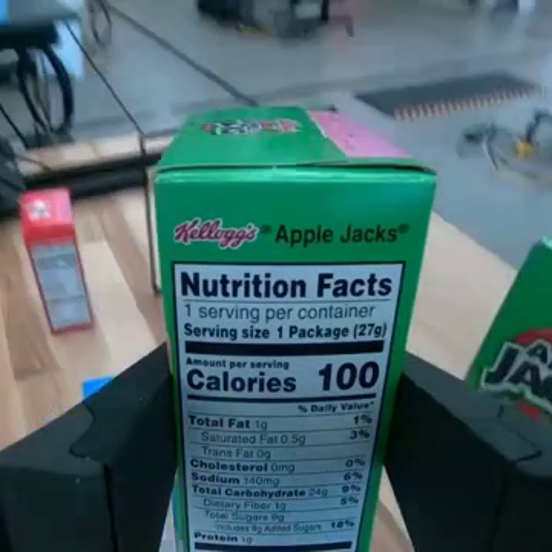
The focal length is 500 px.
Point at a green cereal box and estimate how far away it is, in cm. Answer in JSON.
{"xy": [292, 198], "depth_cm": 7.5}
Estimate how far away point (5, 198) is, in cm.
65.3
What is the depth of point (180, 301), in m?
0.08
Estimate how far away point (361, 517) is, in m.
0.10
